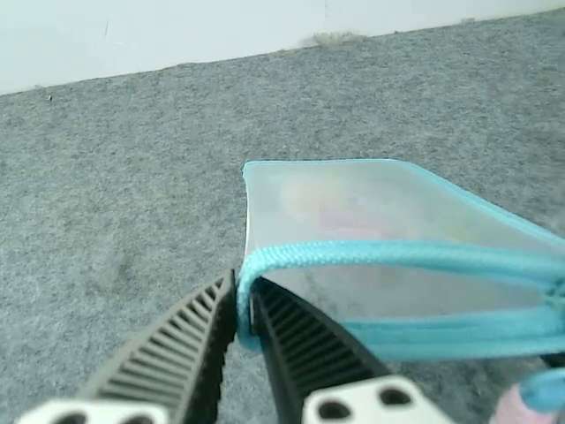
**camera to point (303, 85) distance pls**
The distance between the lens and point (303, 85) is 16.1 inches.

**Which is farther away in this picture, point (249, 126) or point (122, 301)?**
Comparing point (122, 301) and point (249, 126), the more distant object is point (249, 126).

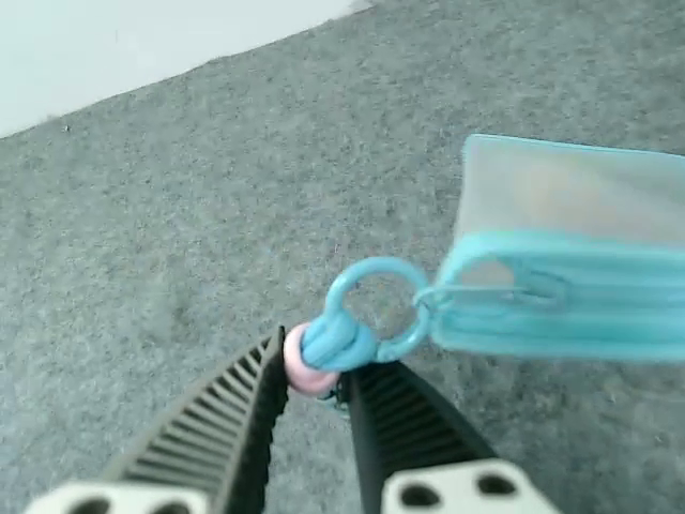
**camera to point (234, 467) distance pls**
The distance between the lens and point (234, 467) is 3.1 inches.

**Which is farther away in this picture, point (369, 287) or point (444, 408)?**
Comparing point (444, 408) and point (369, 287), the more distant object is point (369, 287).

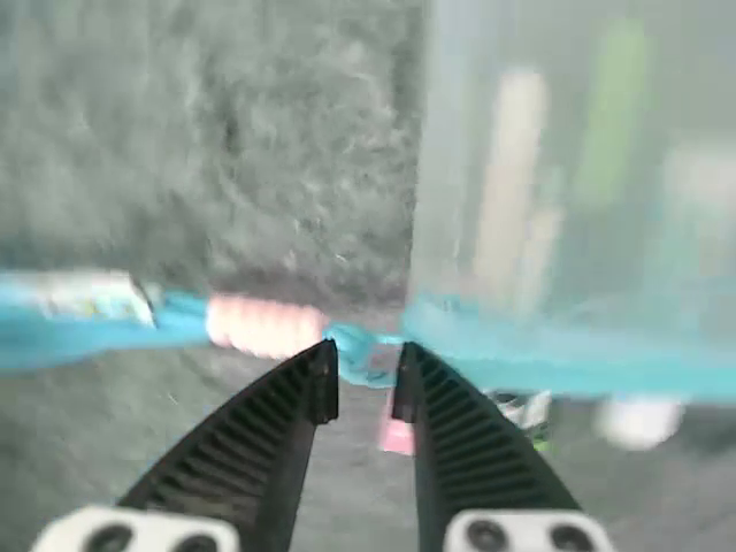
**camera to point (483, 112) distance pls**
The distance between the lens and point (483, 112) is 5.3 inches.

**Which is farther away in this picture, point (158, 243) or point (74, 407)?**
Comparing point (74, 407) and point (158, 243), the more distant object is point (74, 407).

